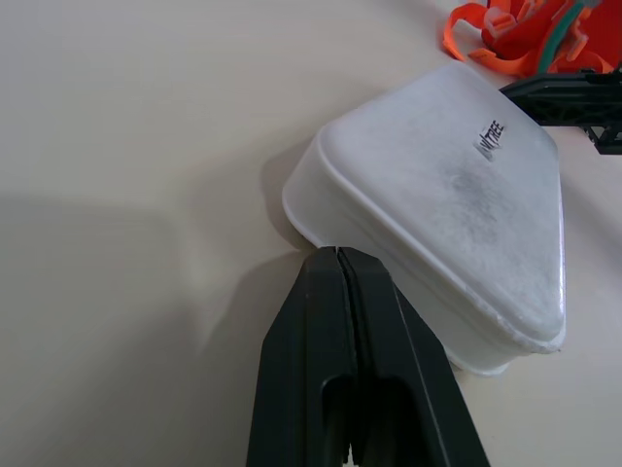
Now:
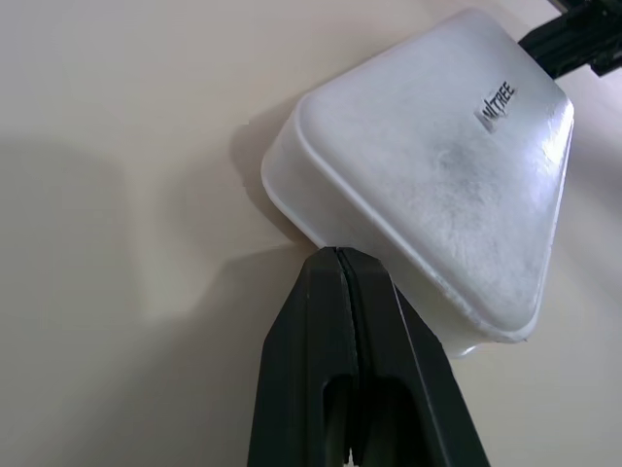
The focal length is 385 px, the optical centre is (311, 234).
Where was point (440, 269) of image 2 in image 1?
moved
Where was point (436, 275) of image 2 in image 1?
moved
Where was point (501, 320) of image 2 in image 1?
moved
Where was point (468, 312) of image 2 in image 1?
moved
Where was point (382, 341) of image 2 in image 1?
on the gripper
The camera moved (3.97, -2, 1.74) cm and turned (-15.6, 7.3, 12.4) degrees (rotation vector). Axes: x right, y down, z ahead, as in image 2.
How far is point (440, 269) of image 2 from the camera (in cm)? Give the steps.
In image 1: it moved, so can't triangulate
Estimated depth: about 8.5 cm
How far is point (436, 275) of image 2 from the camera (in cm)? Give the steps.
In image 1: it moved, so can't triangulate
Estimated depth: about 8.5 cm
